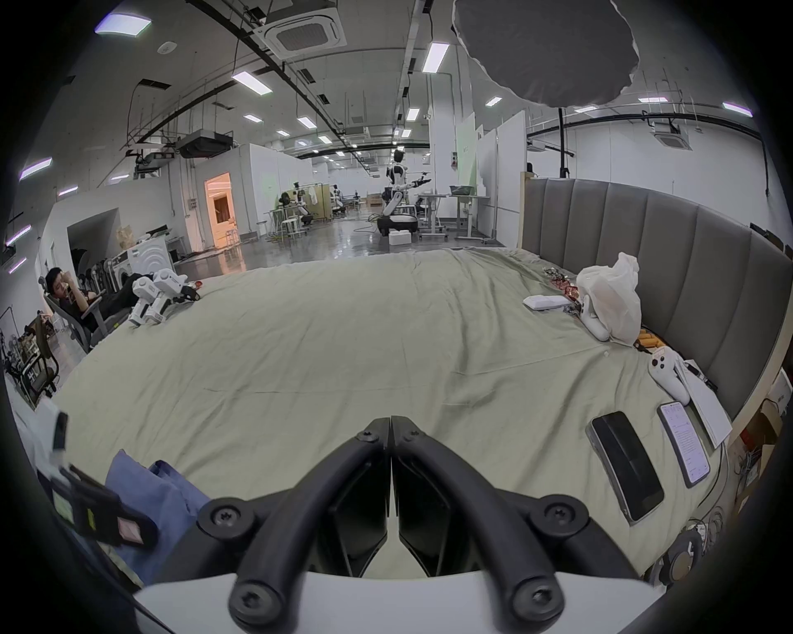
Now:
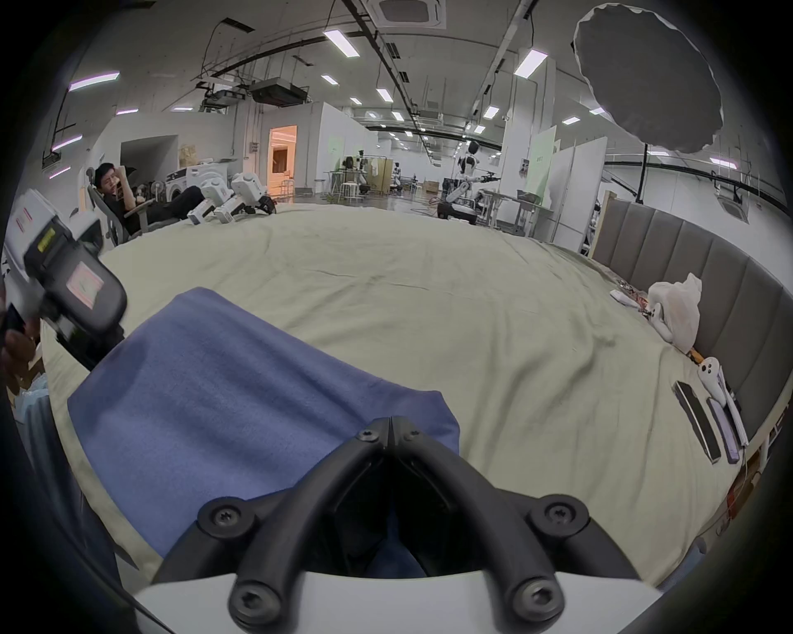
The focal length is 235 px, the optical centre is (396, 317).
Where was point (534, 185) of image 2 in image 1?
[466, 176]
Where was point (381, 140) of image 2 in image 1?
[317, 165]
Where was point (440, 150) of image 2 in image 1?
[375, 161]
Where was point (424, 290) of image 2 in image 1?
[275, 393]
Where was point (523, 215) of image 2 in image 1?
[463, 207]
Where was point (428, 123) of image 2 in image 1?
[357, 139]
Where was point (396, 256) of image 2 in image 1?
[270, 348]
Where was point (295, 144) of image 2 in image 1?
[232, 191]
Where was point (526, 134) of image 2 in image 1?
[450, 126]
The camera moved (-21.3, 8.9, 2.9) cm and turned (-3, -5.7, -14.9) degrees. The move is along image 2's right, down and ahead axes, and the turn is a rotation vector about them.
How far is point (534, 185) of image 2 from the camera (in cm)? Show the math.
Match in image 1: (466, 176)
Lens distortion: too large to triangulate
Depth ≈ 302.8 cm
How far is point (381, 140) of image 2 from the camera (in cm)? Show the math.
Match in image 1: (317, 165)
Lens distortion: too large to triangulate
Depth ≈ 590.0 cm
